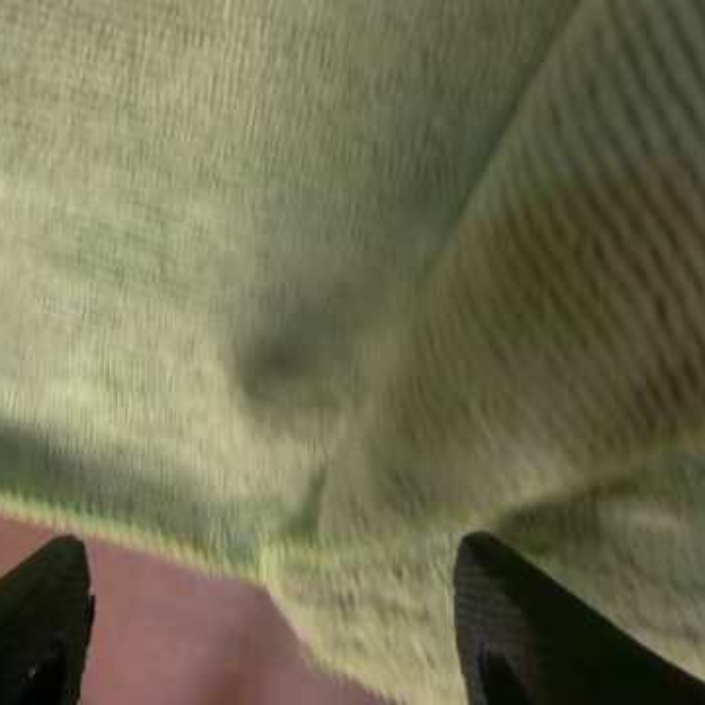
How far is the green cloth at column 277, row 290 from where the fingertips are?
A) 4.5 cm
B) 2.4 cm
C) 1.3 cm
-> A
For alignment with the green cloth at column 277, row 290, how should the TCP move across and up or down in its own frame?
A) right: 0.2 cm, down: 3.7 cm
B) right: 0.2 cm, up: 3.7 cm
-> B
